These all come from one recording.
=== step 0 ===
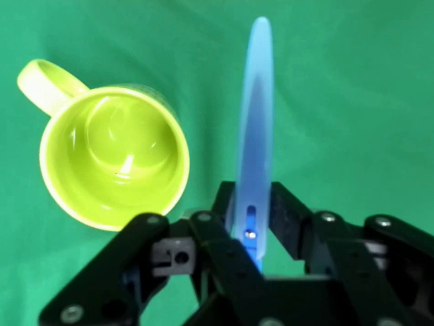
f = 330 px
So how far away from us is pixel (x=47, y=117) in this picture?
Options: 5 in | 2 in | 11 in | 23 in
11 in
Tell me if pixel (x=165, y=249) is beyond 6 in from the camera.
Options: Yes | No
No
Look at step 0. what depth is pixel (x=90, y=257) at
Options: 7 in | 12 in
12 in
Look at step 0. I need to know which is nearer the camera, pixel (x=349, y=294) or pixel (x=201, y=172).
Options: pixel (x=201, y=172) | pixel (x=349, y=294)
pixel (x=349, y=294)
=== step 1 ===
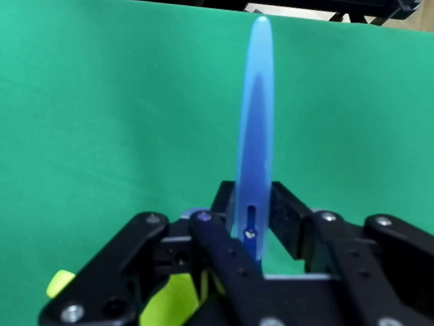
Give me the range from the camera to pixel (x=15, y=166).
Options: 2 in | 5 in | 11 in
11 in
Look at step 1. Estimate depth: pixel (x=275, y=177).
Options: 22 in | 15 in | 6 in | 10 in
15 in
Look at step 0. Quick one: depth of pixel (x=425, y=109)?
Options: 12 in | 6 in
12 in
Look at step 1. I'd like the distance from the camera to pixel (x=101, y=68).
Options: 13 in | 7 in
13 in
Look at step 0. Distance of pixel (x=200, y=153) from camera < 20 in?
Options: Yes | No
Yes
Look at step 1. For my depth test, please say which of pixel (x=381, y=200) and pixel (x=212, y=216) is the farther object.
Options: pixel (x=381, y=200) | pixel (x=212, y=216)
pixel (x=381, y=200)
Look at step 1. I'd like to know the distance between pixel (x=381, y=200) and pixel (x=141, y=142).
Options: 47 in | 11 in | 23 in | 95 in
11 in
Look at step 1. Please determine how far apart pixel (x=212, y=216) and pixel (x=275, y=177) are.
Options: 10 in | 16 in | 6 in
10 in
